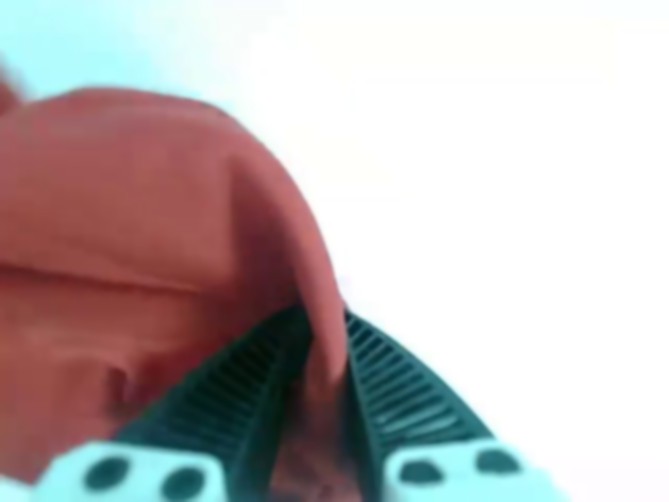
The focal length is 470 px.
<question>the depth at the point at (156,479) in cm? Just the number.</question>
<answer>7.1</answer>
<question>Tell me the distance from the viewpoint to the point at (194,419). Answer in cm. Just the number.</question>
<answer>8.8</answer>
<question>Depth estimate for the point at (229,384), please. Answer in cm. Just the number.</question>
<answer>9.8</answer>
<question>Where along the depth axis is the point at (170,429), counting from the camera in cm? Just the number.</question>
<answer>8.6</answer>
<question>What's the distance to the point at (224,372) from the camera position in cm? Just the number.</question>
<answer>10.2</answer>
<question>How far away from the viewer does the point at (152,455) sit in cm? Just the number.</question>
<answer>7.5</answer>
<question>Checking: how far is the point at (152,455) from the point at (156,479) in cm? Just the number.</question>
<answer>0.5</answer>
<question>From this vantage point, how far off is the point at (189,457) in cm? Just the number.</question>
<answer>7.5</answer>
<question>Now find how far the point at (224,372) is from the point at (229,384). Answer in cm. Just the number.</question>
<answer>0.5</answer>
